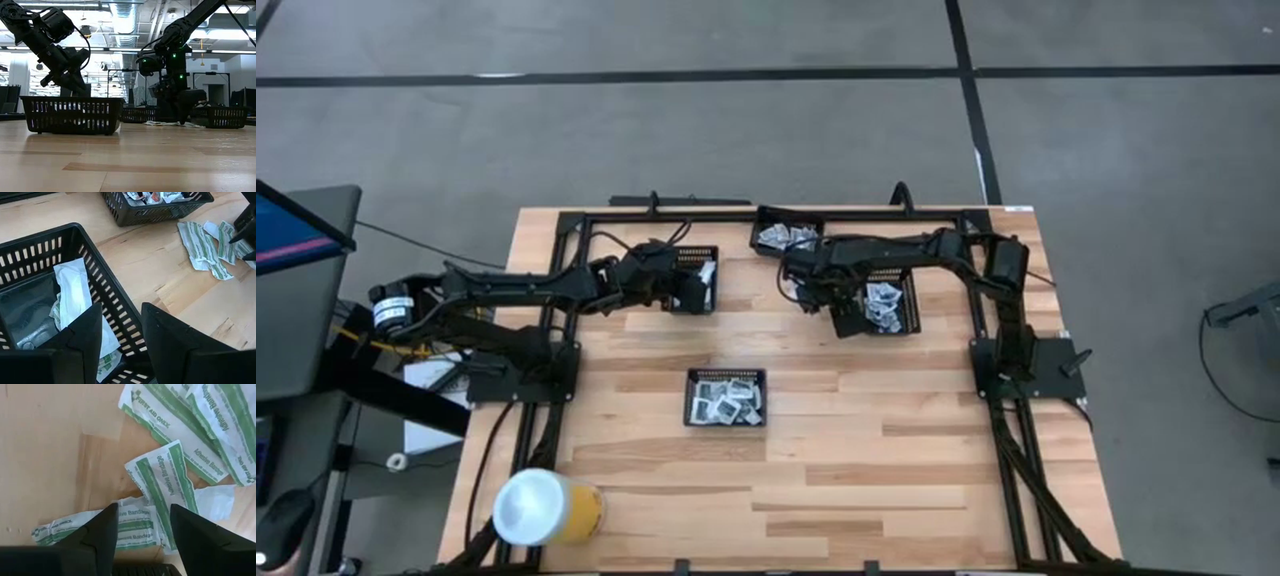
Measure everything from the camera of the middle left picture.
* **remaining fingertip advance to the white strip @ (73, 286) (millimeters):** 79
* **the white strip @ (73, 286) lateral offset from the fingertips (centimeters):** left 4.2
